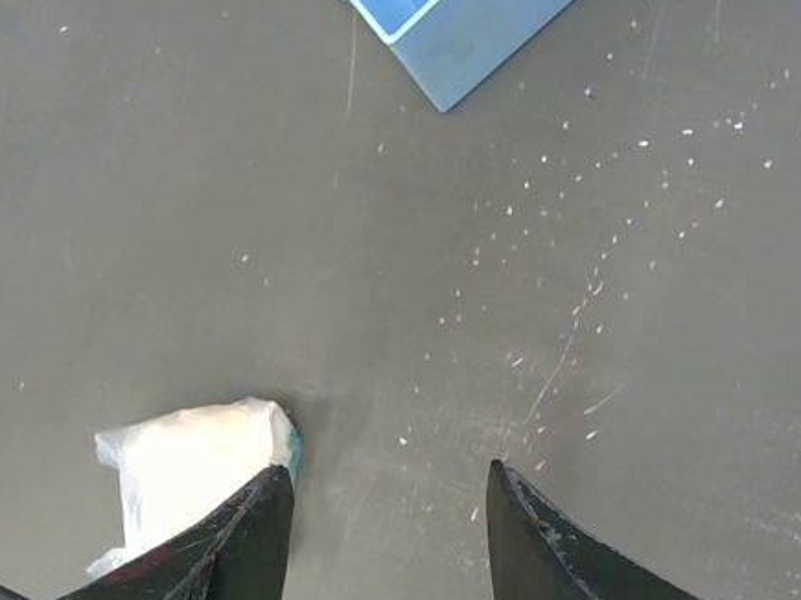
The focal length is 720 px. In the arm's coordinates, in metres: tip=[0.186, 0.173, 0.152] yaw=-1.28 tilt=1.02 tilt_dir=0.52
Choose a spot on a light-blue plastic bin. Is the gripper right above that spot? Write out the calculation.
Light-blue plastic bin: pixel (457, 19)
Where the gripper would land: (519, 470)
Offset right in the image ≈ -0.007 m
Offset up in the image ≈ 0.150 m
Image right, in the arm's axes = (cos(yaw), sin(yaw)) = (cos(-1.28), sin(-1.28)) = (0.287, -0.958)
Image up, in the arm's axes = (-sin(yaw), cos(yaw)) = (0.958, 0.287)
Move = offset right × image right + offset up × image up = -0.007 × (0.287, -0.958) + 0.150 × (0.958, 0.287) = (0.142, 0.050) m
New position = tip + move = (0.186, 0.173) + (0.142, 0.050) = (0.328, 0.223) m
Distance to move = √(0.142² + 0.050²) = 0.151 m
Lined up (within 0.02 m)? 0.151 ≥ 0.02, so no
